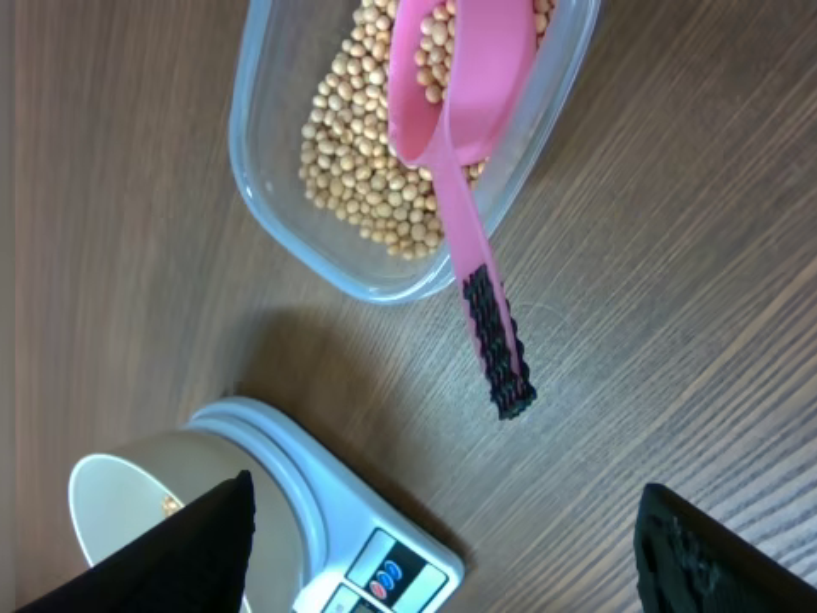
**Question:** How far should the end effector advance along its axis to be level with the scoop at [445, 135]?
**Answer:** 104 mm

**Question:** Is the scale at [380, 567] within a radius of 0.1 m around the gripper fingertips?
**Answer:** no

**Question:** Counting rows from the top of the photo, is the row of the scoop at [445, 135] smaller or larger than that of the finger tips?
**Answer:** smaller

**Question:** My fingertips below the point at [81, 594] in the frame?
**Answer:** no

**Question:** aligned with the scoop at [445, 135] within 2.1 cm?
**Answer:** no

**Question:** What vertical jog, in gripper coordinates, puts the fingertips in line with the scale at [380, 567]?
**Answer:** down 234 mm

